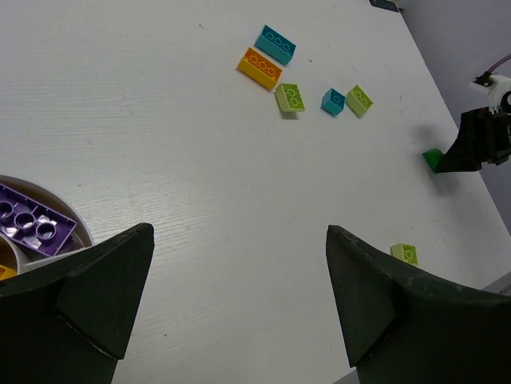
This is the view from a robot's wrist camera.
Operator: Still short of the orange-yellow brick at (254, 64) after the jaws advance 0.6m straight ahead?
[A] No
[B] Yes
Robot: [A]
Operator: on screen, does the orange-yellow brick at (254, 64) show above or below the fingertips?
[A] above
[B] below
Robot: [A]
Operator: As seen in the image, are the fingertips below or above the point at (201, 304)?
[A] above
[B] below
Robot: [A]
